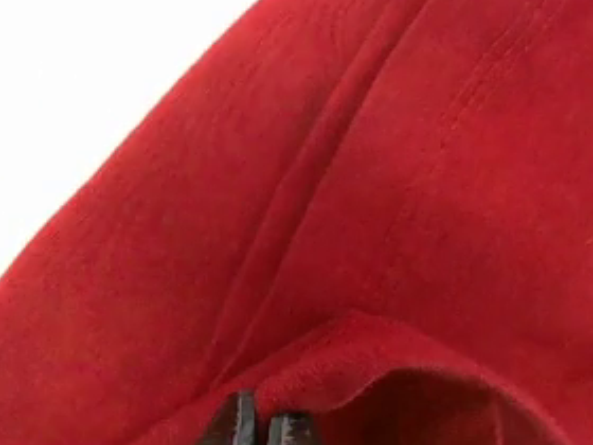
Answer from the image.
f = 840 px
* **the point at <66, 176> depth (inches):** 5.9
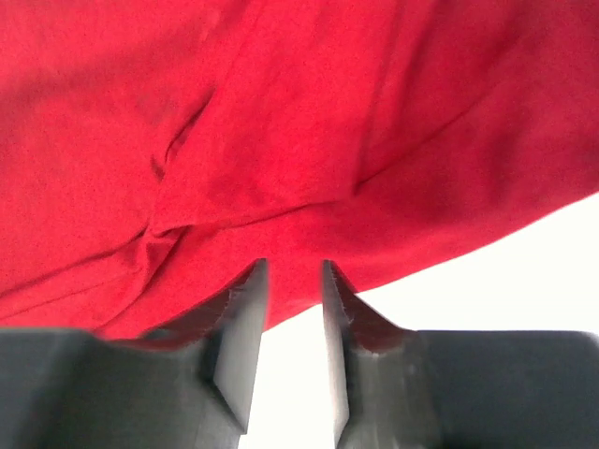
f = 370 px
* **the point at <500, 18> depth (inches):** 6.2
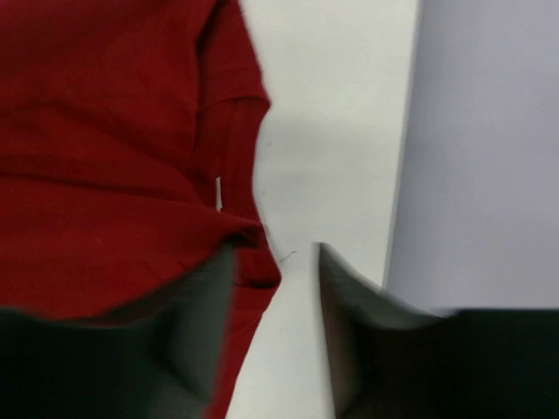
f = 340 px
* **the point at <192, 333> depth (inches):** 3.1
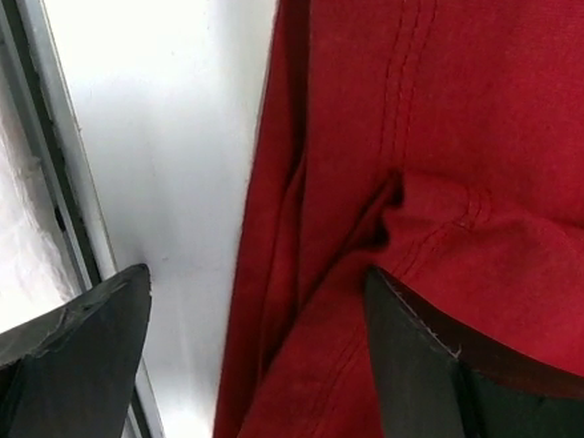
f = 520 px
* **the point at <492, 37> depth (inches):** 4.5
